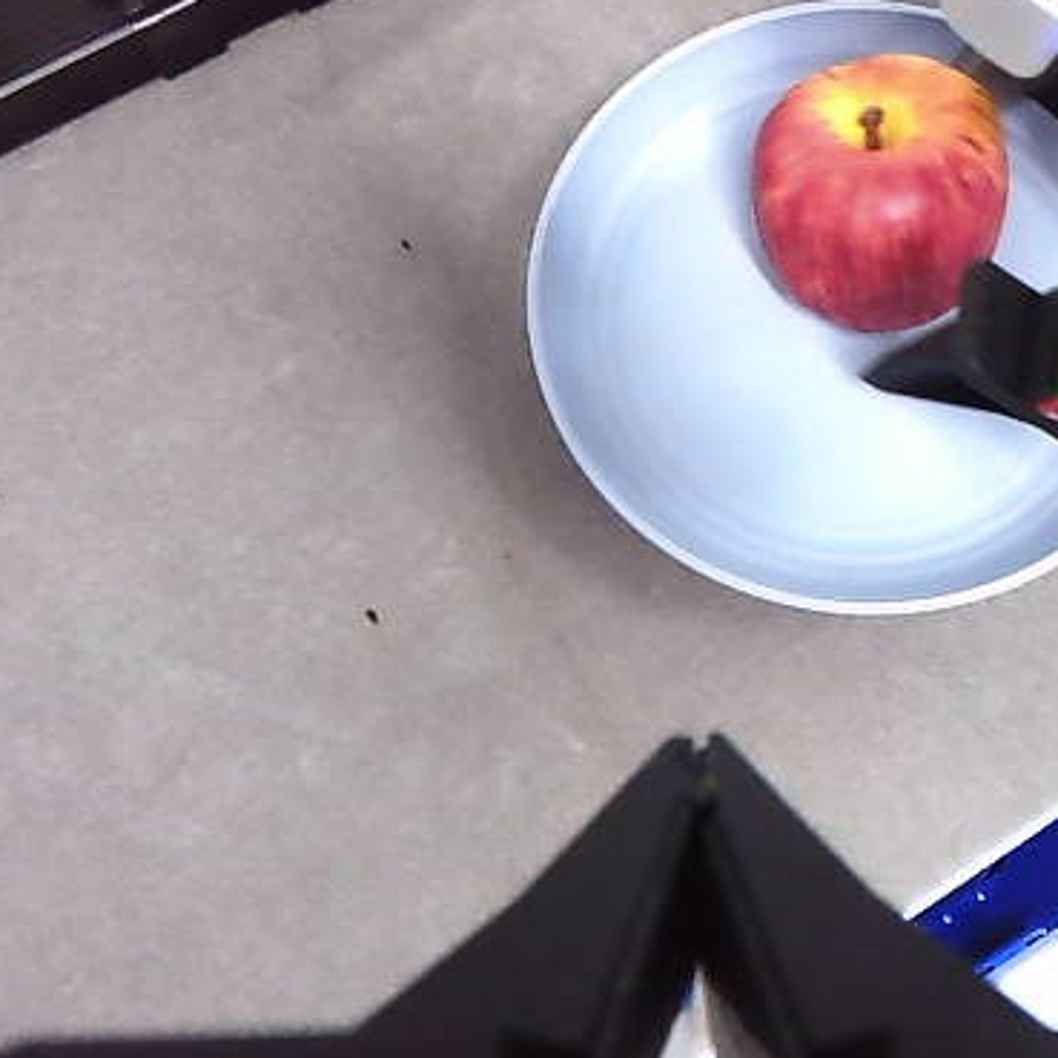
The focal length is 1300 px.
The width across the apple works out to eight centimetres.
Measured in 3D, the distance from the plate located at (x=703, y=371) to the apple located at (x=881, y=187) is eight centimetres.
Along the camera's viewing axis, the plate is forty centimetres out.
